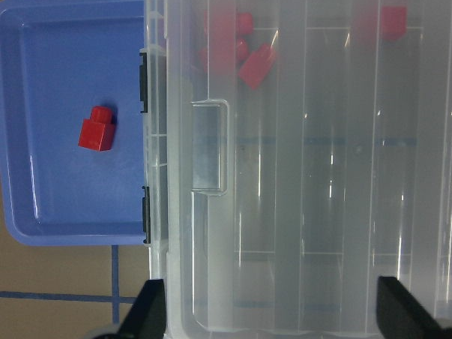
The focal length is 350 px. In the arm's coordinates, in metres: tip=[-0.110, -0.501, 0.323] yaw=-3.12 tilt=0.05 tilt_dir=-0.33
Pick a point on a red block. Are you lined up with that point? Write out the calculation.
Red block: pixel (97, 132)
Where the gripper would land: (262, 181)
Offset right in the picture ≈ -0.217 m
Offset up in the picture ≈ 0.070 m
Picture right, in the arm's axes = (cos(yaw), sin(yaw)) = (cos(-3.12), sin(-3.12)) = (-1.000, -0.022)
Picture up, in the arm's axes = (-sin(yaw), cos(yaw)) = (0.022, -1.000)
Move = offset right × picture right + offset up × picture up = -0.217 × (-1.000, -0.022) + 0.070 × (0.022, -1.000) = (0.219, -0.065) m
New position = tip + move = (-0.110, -0.501) + (0.219, -0.065) = (0.109, -0.566) m
Distance to move = √(0.219² + (-0.065)²) = 0.228 m
Lined up (within 0.02 m)? 0.228 ≥ 0.02, so no
